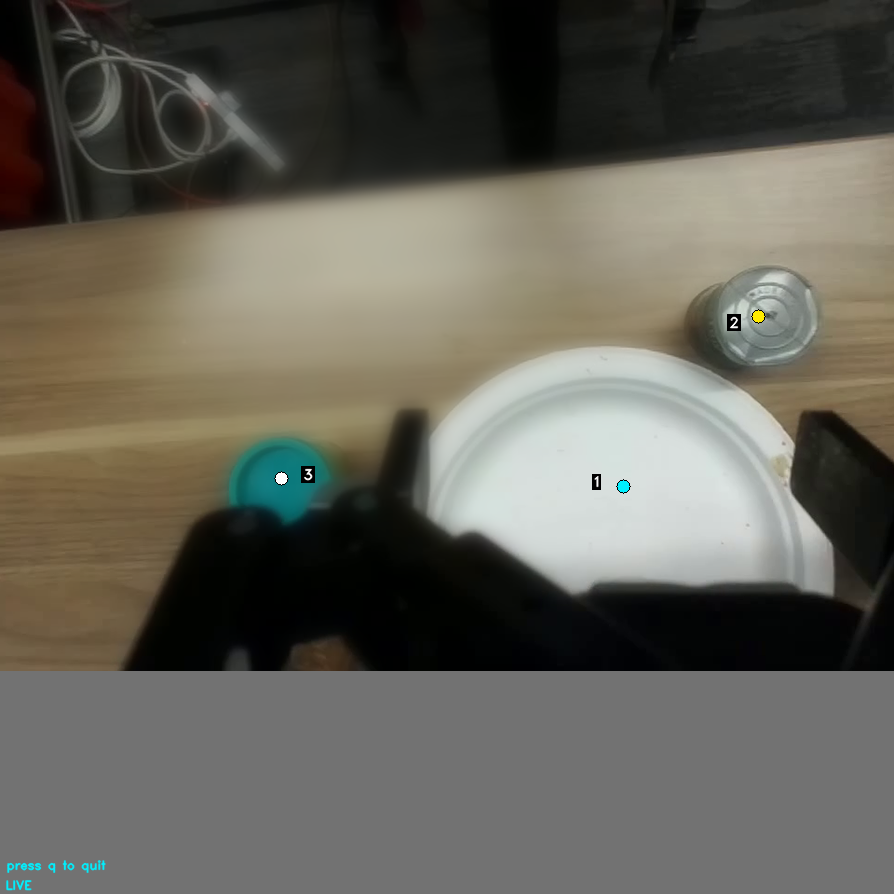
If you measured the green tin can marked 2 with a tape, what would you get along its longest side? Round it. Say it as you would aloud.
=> six centimetres
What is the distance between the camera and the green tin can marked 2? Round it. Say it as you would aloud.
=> thirty centimetres
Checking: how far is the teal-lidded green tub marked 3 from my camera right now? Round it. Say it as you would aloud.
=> thirty-three centimetres
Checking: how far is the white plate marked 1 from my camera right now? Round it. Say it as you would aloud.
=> thirty-six centimetres
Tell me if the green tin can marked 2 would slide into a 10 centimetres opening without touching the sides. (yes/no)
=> yes
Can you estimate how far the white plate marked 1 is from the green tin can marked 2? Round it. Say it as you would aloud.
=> twelve centimetres
